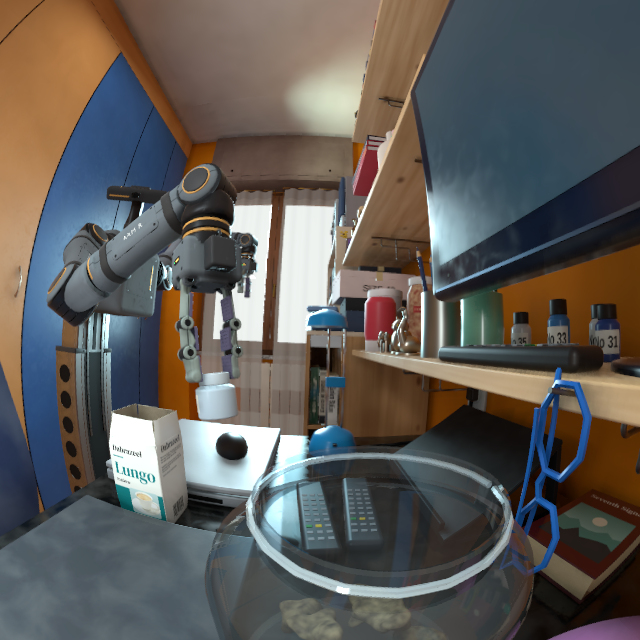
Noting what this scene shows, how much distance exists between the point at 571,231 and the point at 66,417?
1.162 m

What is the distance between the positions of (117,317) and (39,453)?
3.214 ft

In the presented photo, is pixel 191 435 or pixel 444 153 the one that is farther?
pixel 191 435

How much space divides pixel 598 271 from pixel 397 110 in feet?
2.935

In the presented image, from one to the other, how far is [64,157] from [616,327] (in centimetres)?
185.2

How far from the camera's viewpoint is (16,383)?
70.5 centimetres

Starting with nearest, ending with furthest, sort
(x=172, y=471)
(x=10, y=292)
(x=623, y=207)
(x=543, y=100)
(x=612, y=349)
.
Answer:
(x=623, y=207), (x=543, y=100), (x=612, y=349), (x=172, y=471), (x=10, y=292)

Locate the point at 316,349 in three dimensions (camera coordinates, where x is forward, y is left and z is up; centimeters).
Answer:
(135.2, 1.6, -13.9)

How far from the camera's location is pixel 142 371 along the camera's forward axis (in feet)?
5.999

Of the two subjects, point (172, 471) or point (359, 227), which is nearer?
point (172, 471)

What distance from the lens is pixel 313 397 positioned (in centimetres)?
96.5

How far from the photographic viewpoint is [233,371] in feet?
1.033

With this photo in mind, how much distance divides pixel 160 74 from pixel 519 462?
2.656 meters

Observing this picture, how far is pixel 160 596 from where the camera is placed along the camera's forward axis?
13.4 centimetres

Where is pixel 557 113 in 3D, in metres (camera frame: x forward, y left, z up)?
(0.093, -0.135, 0.117)

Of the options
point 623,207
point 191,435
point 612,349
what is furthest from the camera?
point 191,435

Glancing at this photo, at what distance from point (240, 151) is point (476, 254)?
259.8 centimetres

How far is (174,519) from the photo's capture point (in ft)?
0.930

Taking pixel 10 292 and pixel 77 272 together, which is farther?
pixel 10 292

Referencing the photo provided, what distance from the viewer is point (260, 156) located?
7.216ft

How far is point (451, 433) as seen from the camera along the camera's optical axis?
49.0cm

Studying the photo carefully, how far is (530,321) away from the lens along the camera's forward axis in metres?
0.476

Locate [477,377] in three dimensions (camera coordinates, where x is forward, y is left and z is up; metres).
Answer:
(0.211, -0.130, -0.048)
